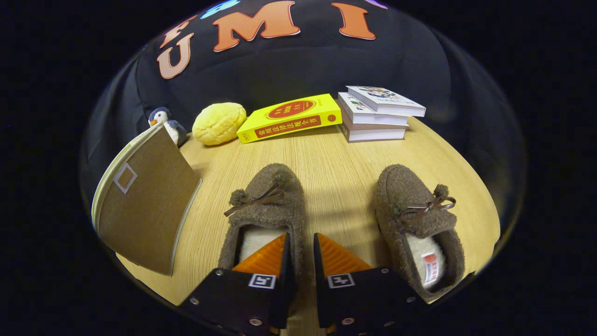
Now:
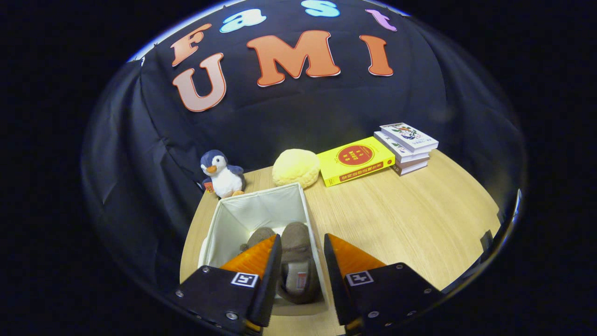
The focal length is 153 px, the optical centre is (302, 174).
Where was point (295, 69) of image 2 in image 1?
[249, 34]
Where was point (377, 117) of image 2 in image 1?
[349, 80]
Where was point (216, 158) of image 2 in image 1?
[158, 113]
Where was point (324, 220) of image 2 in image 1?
[211, 180]
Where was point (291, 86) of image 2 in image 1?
[245, 48]
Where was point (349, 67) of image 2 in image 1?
[313, 28]
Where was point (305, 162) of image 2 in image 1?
[220, 112]
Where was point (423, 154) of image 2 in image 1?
[396, 118]
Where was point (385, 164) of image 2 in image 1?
[324, 120]
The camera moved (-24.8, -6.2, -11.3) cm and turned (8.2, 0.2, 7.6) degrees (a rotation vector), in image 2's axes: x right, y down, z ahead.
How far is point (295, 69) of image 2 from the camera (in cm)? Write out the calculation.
Match in image 1: (249, 34)
Lens distortion: too large to triangulate
Depth ≈ 48.0 cm
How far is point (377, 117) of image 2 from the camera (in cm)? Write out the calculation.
Match in image 1: (349, 80)
Lens distortion: too large to triangulate
Depth ≈ 65.3 cm
